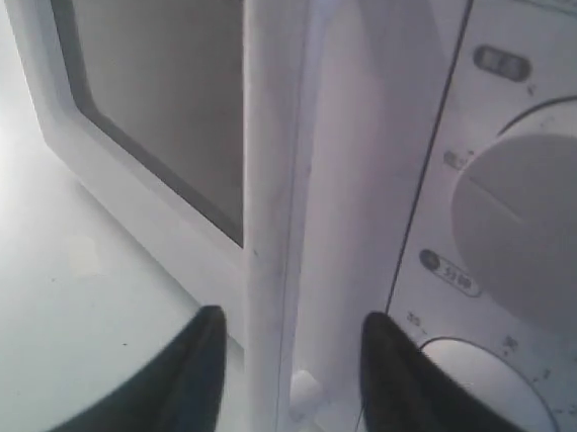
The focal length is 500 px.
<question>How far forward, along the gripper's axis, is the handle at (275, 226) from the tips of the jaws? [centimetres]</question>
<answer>Something like 2.4 cm.</answer>
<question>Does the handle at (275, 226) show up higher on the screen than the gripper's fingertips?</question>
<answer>Yes.</answer>
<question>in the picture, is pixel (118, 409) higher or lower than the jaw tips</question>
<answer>In the picture, pixel (118, 409) appears lower than the jaw tips.</answer>
